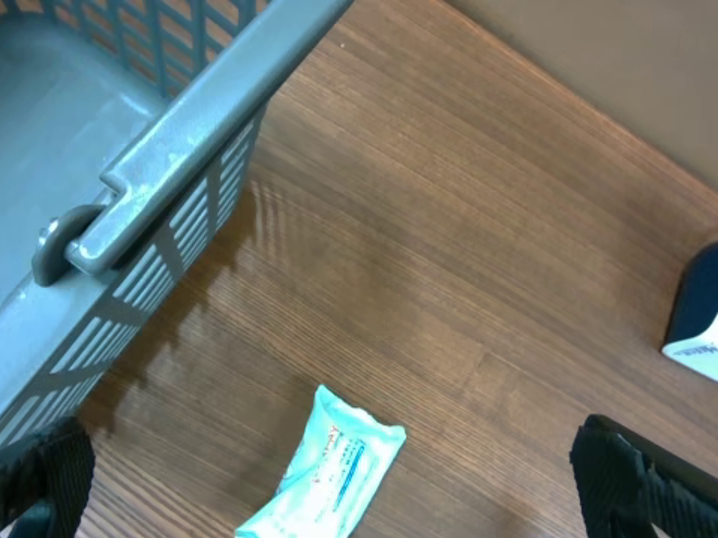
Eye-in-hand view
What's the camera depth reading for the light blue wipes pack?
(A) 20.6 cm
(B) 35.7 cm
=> (B)
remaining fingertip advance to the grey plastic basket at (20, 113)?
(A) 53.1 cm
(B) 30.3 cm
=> (B)
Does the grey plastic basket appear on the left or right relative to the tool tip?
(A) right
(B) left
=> (B)
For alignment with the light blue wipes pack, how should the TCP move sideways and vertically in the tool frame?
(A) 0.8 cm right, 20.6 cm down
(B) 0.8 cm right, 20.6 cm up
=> (A)
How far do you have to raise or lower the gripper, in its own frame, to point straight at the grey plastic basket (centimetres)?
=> 2.0 cm up
